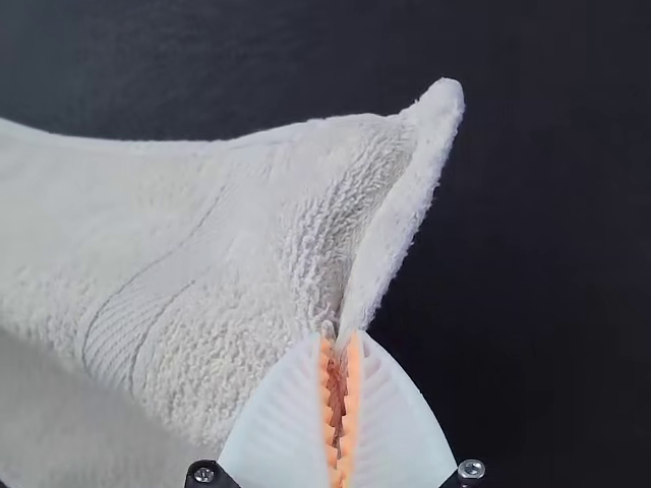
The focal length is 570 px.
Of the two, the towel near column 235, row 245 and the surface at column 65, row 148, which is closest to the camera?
The towel near column 235, row 245 is nearer the lens.

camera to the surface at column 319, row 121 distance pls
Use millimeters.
Close to 234 mm.

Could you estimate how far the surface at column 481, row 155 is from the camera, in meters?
I'd estimate 0.229 m.

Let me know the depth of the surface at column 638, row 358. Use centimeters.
Roughly 18.7 cm from the viewpoint.

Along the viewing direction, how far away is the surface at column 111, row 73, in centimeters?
Depth: 29.6 cm.

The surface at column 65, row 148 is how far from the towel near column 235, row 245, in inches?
The distance is about 5.4 in.

